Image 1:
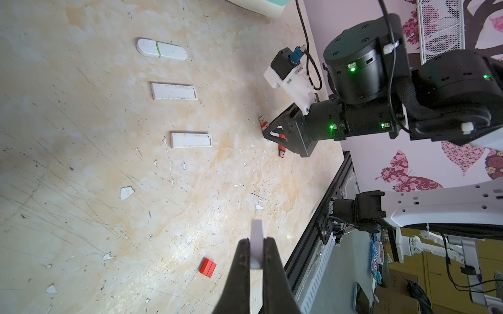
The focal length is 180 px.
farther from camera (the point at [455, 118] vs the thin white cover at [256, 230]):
the point at [455, 118]
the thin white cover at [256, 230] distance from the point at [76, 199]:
16.5 cm
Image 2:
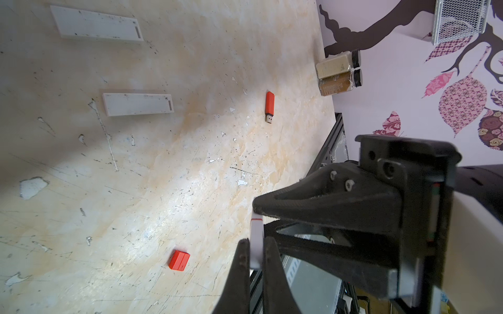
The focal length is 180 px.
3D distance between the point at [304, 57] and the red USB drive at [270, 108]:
21.9 cm
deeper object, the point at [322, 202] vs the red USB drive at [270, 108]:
the red USB drive at [270, 108]
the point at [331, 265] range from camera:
10.2 cm
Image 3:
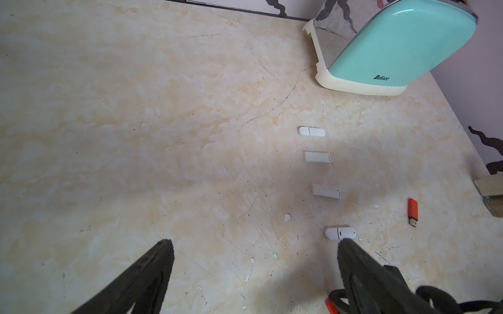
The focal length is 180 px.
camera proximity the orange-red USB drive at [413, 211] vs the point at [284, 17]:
the orange-red USB drive at [413, 211]
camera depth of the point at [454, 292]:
33.4 cm
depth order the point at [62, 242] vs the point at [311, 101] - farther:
the point at [311, 101]
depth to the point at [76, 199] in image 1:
15.3 cm
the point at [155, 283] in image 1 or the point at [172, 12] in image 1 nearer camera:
the point at [155, 283] in image 1
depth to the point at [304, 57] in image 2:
44.8 cm
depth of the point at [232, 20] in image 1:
32.5 cm
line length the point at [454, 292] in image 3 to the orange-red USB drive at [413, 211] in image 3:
14.8 cm
